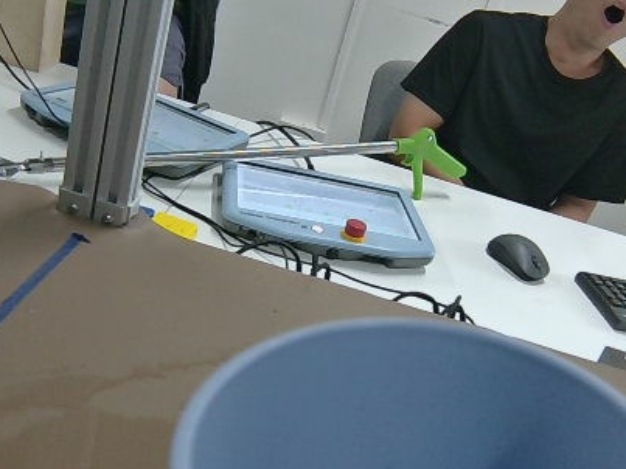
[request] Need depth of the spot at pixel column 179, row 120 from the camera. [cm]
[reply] The spot at pixel column 179, row 120 sits about 115.8 cm away.
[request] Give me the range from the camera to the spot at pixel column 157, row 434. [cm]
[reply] Its depth is about 45.4 cm.
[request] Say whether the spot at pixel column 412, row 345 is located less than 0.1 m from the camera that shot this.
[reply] no
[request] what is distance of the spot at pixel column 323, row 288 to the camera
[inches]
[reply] Its depth is about 26.3 in.
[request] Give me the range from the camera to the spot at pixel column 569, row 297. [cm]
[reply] It's about 104.3 cm away.
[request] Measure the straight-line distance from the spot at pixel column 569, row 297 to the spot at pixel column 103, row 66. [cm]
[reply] They're about 74.4 cm apart.
